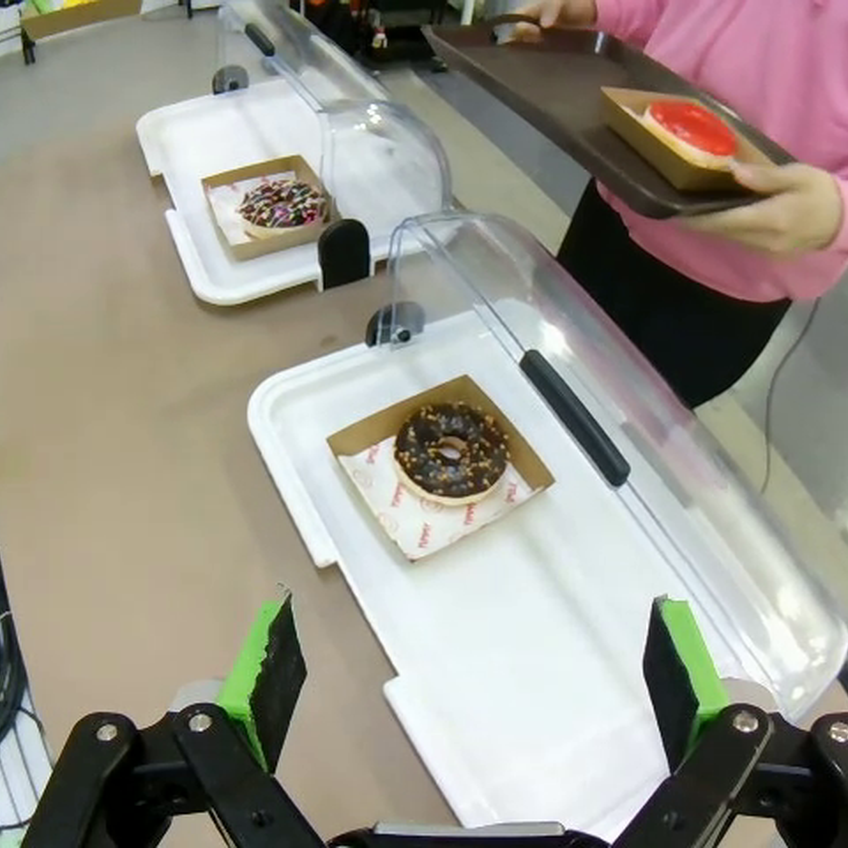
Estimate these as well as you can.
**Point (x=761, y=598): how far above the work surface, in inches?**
7.2

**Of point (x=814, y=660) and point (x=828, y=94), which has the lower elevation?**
point (x=814, y=660)

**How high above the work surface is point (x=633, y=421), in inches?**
7.7

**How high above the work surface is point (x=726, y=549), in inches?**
7.4

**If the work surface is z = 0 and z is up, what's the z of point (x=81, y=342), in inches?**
0.0

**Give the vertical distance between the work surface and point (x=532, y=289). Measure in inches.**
7.1

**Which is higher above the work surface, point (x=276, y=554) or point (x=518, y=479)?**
point (x=518, y=479)

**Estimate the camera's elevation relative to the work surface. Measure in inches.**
18.4

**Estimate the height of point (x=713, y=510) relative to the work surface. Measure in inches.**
7.4

